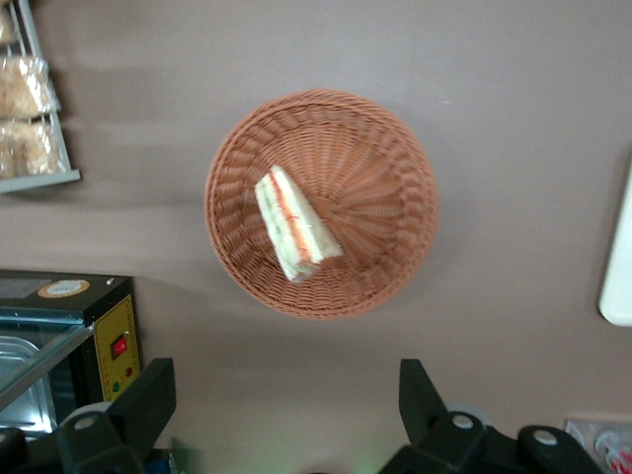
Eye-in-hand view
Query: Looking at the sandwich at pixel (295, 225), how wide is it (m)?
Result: 0.063 m
